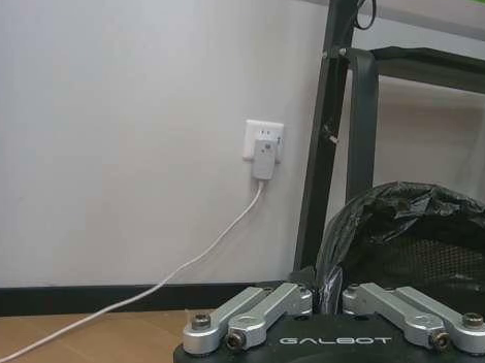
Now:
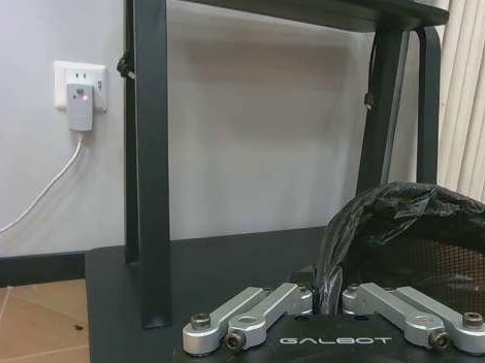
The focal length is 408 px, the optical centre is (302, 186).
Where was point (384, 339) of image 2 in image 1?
on the gripper
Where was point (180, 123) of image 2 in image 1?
[336, 173]
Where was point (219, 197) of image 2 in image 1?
hidden
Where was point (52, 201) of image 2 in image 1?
[228, 238]
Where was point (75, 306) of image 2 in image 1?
hidden
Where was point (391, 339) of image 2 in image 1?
on the gripper
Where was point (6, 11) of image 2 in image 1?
[218, 81]
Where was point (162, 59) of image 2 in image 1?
[373, 130]
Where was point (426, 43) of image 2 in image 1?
out of view
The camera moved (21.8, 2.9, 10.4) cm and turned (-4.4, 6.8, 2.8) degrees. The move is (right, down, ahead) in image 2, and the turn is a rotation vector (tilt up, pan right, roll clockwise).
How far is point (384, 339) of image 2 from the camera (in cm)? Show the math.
Match in image 1: it moves with the camera, so can't triangulate
Depth ≈ 14.4 cm
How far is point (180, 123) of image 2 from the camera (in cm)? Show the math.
Match in image 1: (336, 173)
Lens distortion: small
Corrected for the turn = (336, 173) rotated by (4.4, -6.8, -2.8) degrees = (286, 141)
Parallax in x = 286 − 180 = 106 px
Pixels from centre = 286 − 302 = -16 px
Depth = (focal length × move right − pixels from centre × move ahead) ÷ parallax = (408 × 21.8 − (-16) × 10.4) ÷ 106 = (8894.4 − (-166.4)) ÷ 106 = 9060.8 ÷ 106 = 85.5 cm
